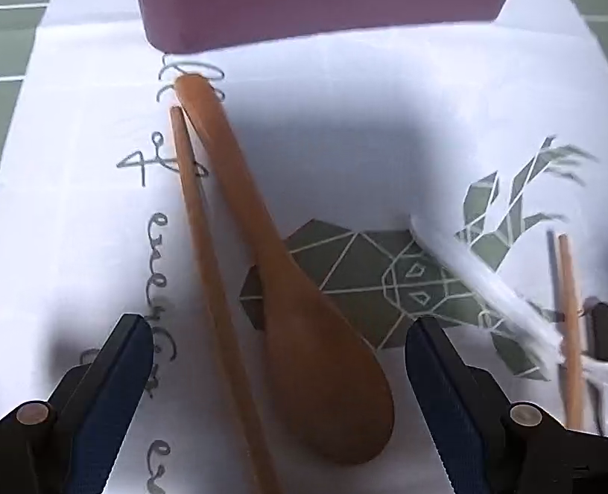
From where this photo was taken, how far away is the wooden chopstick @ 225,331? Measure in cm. around 13.3 centimetres
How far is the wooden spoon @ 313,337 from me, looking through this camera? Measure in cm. around 13.0 centimetres
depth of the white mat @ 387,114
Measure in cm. around 17.0 centimetres
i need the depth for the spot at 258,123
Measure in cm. around 16.2 centimetres
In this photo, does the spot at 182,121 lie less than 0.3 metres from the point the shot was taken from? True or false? true
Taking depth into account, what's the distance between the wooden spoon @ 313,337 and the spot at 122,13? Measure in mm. around 161 millimetres
